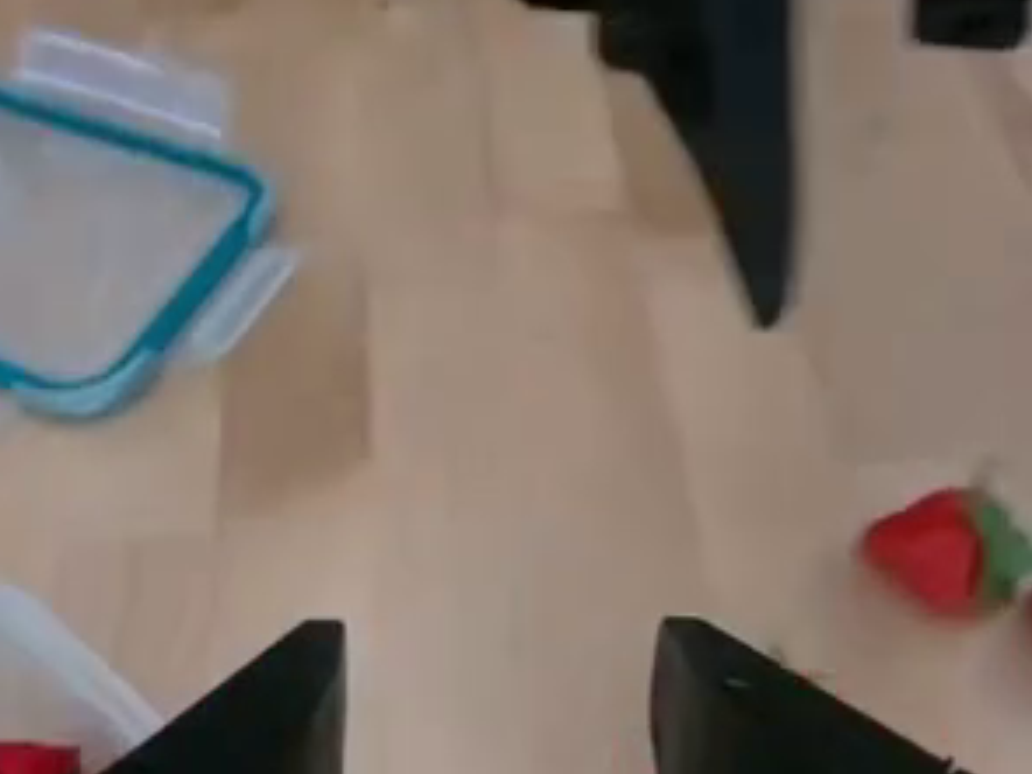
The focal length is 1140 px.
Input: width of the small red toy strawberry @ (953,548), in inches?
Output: 1.3 in.
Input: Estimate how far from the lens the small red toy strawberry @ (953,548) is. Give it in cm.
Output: 28.9 cm.
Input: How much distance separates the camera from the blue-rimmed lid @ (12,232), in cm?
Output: 40.5 cm.
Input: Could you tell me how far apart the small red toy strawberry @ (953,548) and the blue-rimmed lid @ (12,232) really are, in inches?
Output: 12.6 in.
